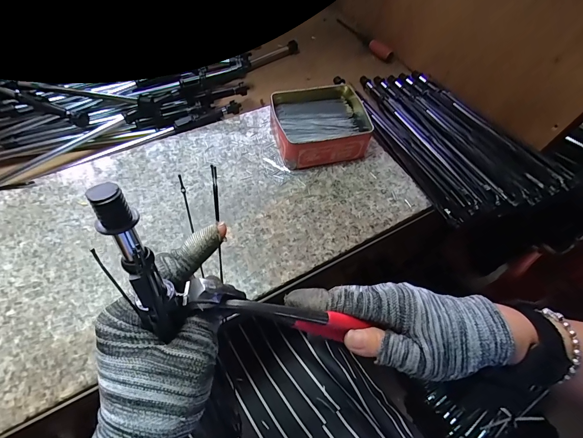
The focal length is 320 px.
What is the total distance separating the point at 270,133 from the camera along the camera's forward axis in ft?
1.494

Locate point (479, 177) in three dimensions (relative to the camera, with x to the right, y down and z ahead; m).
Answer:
(0.246, -0.054, 0.416)

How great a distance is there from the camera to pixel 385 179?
0.428 meters

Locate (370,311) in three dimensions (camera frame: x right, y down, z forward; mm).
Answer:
(56, 65, 224)

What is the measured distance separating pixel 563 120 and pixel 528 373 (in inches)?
14.02

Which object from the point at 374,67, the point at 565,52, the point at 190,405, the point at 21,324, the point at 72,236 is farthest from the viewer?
the point at 374,67

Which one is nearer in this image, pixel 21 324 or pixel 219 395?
pixel 21 324

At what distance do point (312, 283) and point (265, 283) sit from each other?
2.203ft

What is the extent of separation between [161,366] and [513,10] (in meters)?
0.609

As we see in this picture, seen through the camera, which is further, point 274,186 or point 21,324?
point 274,186

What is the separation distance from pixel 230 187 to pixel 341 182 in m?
0.145

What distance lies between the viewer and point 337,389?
0.422 m

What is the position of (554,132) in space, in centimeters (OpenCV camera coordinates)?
(35.9, -11.8, 43.4)

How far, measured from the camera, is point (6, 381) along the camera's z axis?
274mm

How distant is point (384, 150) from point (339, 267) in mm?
607

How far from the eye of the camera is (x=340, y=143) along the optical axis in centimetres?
40.7

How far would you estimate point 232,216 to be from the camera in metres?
0.380

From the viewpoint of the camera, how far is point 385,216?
397 mm

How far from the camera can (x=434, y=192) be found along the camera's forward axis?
42.3 centimetres

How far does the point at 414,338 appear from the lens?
218 millimetres

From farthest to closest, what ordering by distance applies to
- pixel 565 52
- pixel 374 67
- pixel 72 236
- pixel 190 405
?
pixel 374 67 → pixel 565 52 → pixel 72 236 → pixel 190 405

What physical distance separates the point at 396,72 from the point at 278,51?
0.223m
